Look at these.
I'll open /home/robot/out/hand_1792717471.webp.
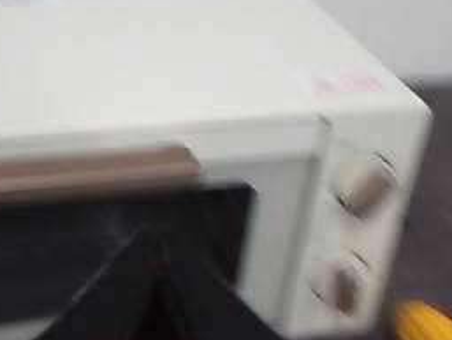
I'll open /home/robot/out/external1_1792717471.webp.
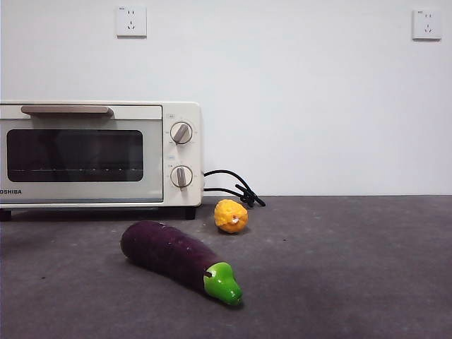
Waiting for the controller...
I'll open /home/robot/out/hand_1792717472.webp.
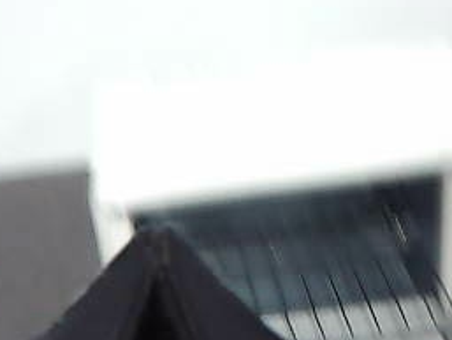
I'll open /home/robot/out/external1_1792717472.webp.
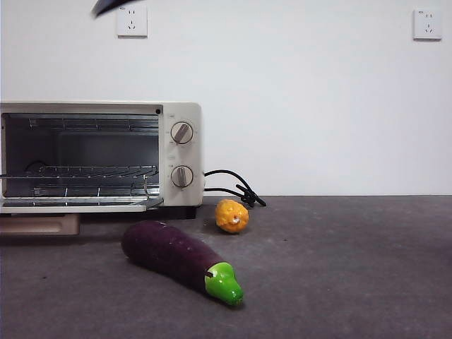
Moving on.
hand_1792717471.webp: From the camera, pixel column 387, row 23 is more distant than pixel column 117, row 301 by 80.7 cm.
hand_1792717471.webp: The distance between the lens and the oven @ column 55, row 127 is 39.2 cm.
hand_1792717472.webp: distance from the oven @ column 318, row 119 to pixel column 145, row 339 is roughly 61.1 cm
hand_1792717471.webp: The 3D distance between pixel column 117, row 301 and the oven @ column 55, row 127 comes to 30.1 cm.
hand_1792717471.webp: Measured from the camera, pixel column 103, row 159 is 39.9 cm away.
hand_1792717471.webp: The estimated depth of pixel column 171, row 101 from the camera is 42.7 cm.
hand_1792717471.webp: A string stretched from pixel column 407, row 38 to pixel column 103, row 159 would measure 61.1 cm.
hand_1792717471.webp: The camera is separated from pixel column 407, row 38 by 92.9 cm.
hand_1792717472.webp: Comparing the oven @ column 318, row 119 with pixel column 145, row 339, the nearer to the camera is pixel column 145, row 339.
